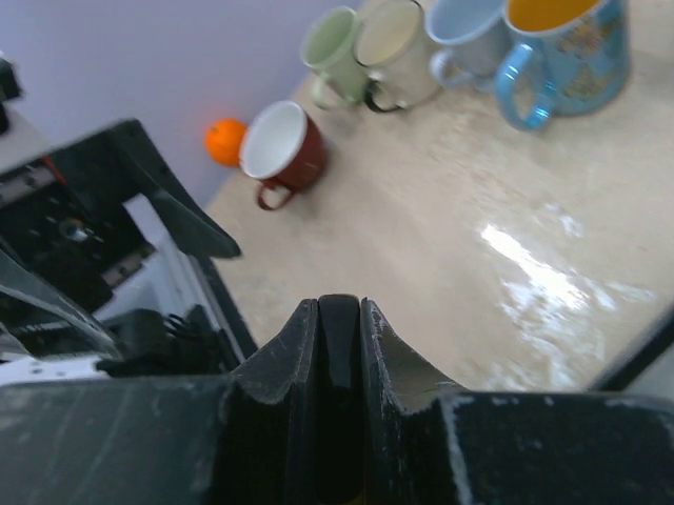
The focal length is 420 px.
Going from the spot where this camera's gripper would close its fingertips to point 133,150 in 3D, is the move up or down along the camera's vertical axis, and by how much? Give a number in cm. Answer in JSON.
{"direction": "up", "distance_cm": 9.0}

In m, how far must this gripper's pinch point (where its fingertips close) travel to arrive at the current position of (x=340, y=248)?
0.369

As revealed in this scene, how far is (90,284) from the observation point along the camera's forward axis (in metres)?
0.271

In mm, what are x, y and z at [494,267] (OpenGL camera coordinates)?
(143, -8, -396)

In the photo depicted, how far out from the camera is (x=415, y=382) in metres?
0.075

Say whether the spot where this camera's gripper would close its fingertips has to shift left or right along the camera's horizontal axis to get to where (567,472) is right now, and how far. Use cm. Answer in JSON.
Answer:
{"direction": "right", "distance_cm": 1.8}

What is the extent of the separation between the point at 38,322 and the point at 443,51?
1.317ft

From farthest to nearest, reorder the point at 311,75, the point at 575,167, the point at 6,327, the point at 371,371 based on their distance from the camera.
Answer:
the point at 311,75 > the point at 575,167 > the point at 6,327 > the point at 371,371

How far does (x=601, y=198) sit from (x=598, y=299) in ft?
0.298

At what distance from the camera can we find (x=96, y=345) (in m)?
0.218

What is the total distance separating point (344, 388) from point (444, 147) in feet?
1.365

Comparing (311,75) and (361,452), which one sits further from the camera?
(311,75)

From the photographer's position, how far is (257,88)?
67.7 centimetres

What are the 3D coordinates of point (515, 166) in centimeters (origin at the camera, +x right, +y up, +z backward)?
(17.2, 9.3, -41.6)

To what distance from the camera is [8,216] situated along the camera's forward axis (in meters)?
0.242

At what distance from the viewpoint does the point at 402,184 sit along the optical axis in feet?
1.616

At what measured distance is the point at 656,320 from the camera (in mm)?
310

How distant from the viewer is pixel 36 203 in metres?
0.252

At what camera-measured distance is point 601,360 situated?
323 millimetres

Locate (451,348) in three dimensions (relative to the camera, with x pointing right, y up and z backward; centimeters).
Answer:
(10.1, -8.6, -39.6)

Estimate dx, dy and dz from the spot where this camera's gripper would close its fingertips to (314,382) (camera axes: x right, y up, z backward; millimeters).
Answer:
(-6, -10, 56)

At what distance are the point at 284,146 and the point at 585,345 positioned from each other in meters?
0.439

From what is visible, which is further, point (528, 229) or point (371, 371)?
point (528, 229)

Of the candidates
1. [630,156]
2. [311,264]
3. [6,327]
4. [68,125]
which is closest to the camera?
[6,327]

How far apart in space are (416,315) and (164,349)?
29.4 cm

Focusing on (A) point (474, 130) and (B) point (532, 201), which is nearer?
(B) point (532, 201)

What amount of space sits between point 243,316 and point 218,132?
294 mm
